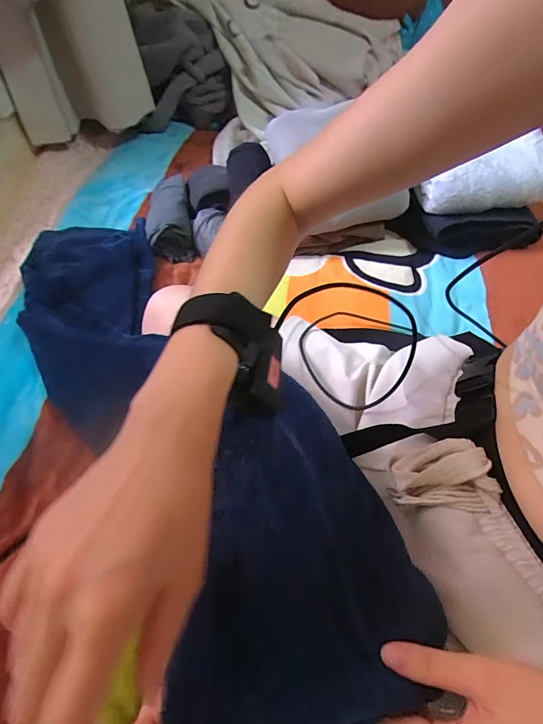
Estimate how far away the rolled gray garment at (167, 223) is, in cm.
77.4
